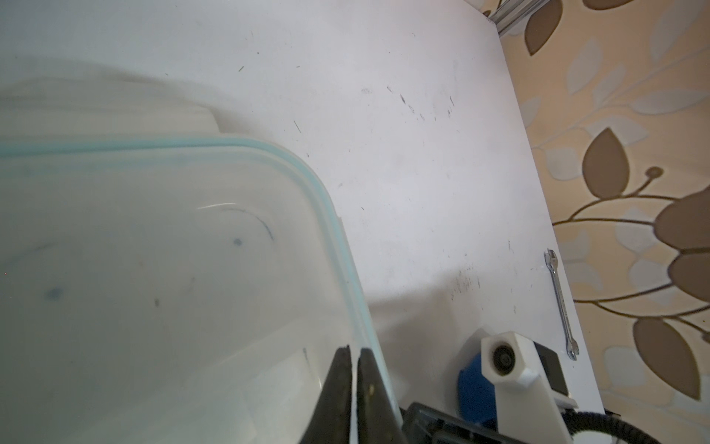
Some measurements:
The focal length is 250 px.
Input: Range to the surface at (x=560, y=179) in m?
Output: 0.471 meters
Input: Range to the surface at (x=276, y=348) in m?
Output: 0.148 meters
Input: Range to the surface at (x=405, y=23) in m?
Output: 0.302 meters
